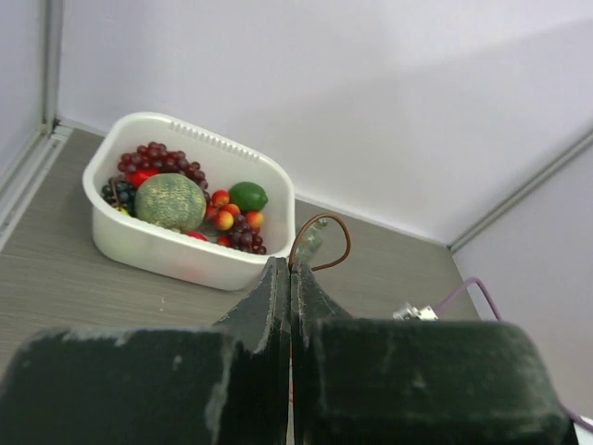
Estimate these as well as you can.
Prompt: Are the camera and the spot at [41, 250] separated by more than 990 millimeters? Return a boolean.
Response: false

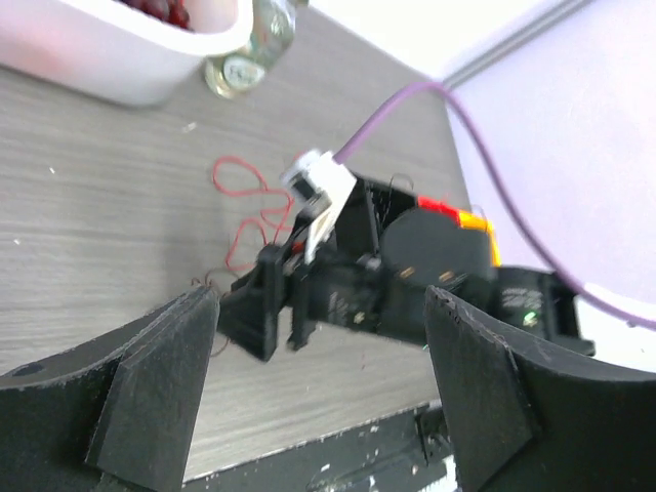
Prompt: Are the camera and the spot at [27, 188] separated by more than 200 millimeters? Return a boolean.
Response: true

